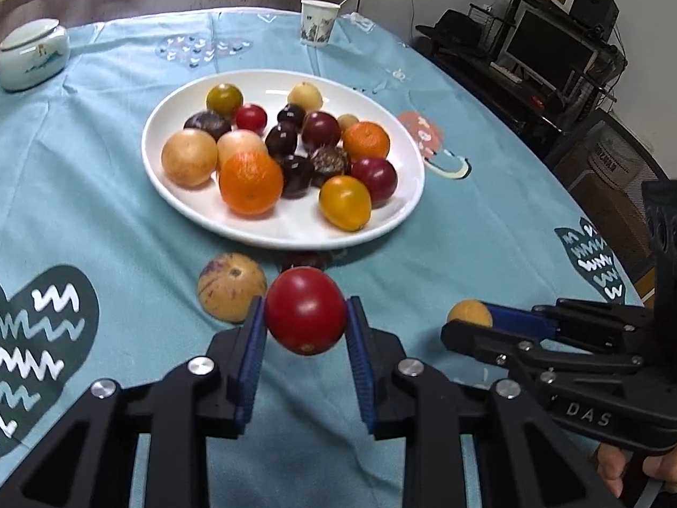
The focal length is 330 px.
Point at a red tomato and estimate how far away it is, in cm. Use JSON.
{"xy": [305, 311], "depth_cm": 10.7}
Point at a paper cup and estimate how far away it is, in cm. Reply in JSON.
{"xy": [320, 21], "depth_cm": 51.0}
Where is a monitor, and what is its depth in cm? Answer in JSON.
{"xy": [550, 44], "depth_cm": 99.1}
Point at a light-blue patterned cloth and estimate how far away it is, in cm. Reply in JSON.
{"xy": [64, 180], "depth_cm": 24.1}
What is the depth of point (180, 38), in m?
0.488
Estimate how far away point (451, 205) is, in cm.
31.2
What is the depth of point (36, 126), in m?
0.283
